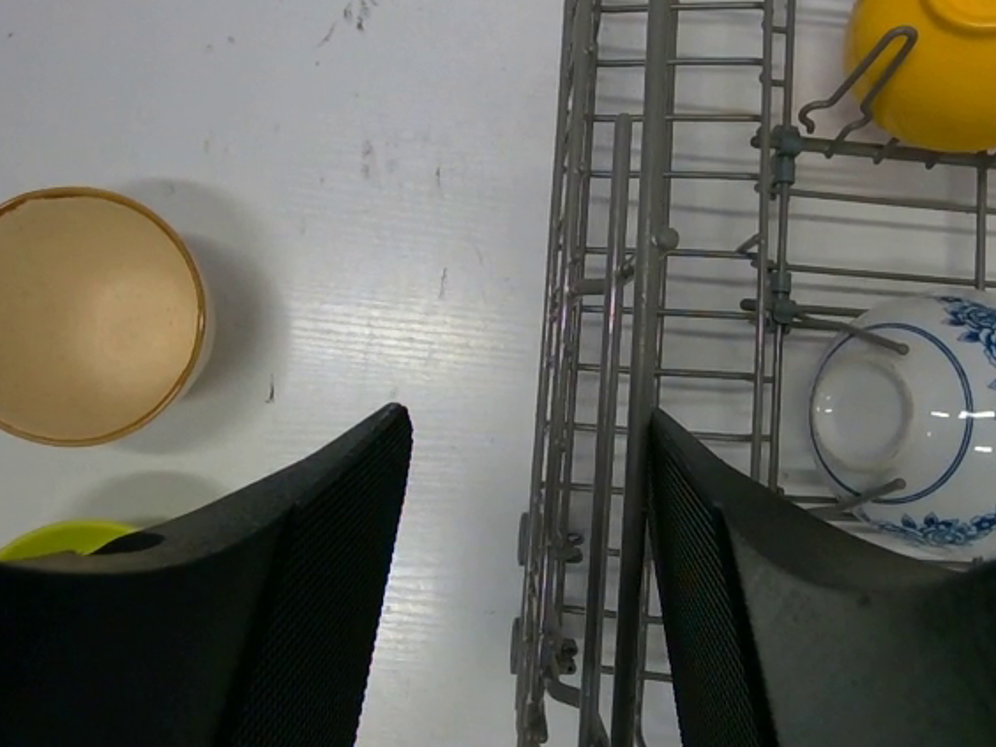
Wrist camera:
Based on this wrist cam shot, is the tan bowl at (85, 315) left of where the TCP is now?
yes
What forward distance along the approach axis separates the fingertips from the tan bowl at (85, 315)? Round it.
about 14 cm
